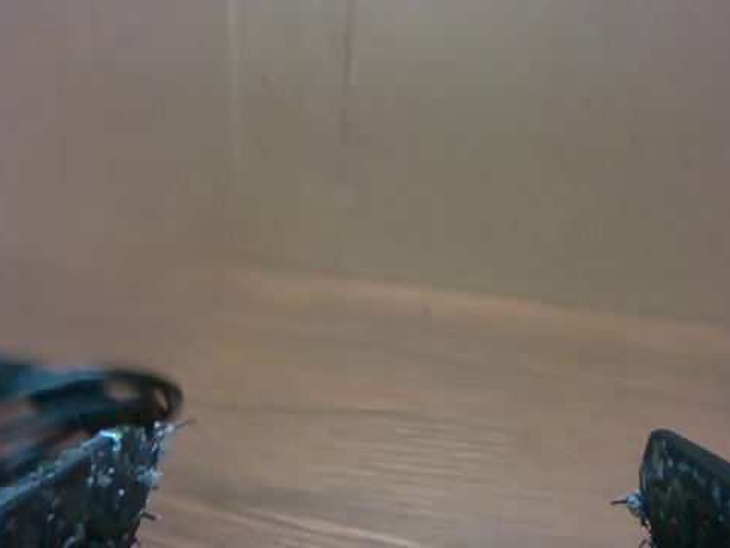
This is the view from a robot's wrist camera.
Any idea how far the surface at [117, 306] is from the cardboard wall seen at [530, 139]?
Around 50.3 cm
What's the length of the vector from the surface at [49, 332] to the surface at [574, 139]?
Around 59.2 cm
Does the gap between the lens and the cardboard wall seen at [530, 139] exceed 120 cm?
No
Depth to the surface at [574, 139], please.
Around 53.6 cm
What depth does the camera see the surface at [49, 332] at?
Around 52.3 cm
Work out how far the surface at [265, 524] is from the camera's viewpoint.
Around 31.1 cm
Say which is more distant from the camera: the surface at [425, 408] or the surface at [473, 350].
The surface at [473, 350]
Using depth, how far is the surface at [265, 524] from the surface at [425, 408]?
Around 15.7 cm
